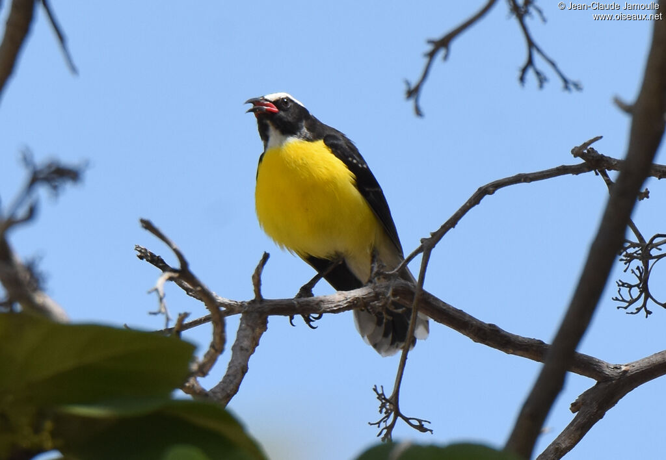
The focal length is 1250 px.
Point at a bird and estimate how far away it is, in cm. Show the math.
Position in the image: (329, 210)
Opposite edges: (263, 97), (411, 346)
Span in the image = √((411 − 263)² + (346 − 97)²) = 290 px
Real span ≈ 9.6 cm
Distance from the camera = focal length × real span / span in the image = 1250 × 9.6 / 290 = 41.4 cm
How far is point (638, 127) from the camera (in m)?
0.189
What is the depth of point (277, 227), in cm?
41.4
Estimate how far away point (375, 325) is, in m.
0.415
